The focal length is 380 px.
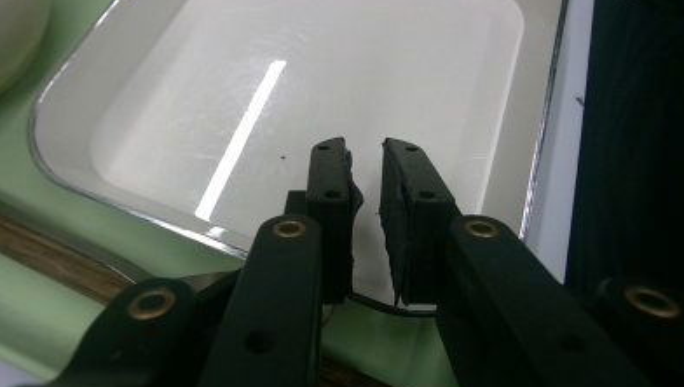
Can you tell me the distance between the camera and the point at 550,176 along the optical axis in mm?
130

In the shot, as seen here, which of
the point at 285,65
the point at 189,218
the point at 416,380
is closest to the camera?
the point at 416,380

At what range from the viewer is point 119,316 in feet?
0.188

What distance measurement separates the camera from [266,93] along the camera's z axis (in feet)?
0.477

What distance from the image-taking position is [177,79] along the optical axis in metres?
0.148

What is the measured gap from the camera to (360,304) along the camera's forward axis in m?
0.112

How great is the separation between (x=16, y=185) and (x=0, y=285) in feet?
0.114

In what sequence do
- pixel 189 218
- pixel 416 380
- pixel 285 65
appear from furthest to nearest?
pixel 285 65 → pixel 189 218 → pixel 416 380

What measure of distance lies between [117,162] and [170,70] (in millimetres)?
43

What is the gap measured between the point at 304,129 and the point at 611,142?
0.366 ft

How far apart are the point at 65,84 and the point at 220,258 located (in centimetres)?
9.9

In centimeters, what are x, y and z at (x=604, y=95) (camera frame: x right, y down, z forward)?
(10.1, -3.8, 14.4)

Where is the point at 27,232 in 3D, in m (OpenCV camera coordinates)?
(-0.102, 0.013, 0.122)

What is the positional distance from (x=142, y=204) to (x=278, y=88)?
65 mm

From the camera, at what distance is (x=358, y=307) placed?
0.112 meters

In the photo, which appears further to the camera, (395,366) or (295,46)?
(295,46)

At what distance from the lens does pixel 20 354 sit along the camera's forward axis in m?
0.107

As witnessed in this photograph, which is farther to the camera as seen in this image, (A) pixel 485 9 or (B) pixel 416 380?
(A) pixel 485 9

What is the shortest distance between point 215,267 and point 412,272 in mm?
67

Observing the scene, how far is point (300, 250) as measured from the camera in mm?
69

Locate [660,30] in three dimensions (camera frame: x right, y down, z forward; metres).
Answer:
(0.133, -0.068, 0.157)

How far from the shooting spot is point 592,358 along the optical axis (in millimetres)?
48

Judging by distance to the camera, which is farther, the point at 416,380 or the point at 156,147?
the point at 156,147
